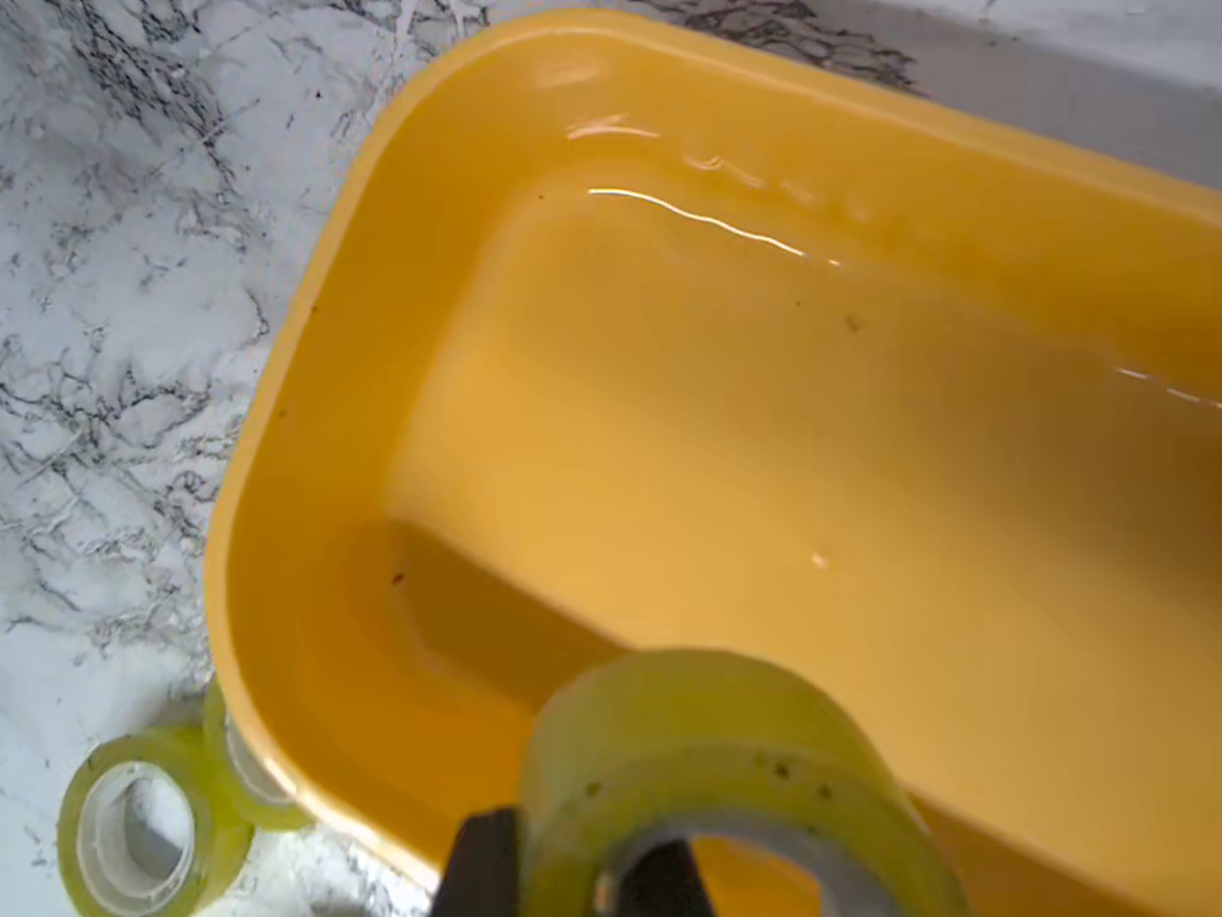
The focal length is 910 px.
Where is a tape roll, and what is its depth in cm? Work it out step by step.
Location: (153, 832)
Endpoints: (64, 880), (228, 785)
Size in pixels = √((228 − 64)² + (880 − 785)²) = 190 px
Physical size ≈ 5.1 cm
Depth = focal length × physical size ÷ size in pixels = 910 × 5.1 ÷ 190 = 24.4 cm
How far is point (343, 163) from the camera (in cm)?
27.6
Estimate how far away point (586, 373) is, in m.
0.24
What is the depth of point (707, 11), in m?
0.26
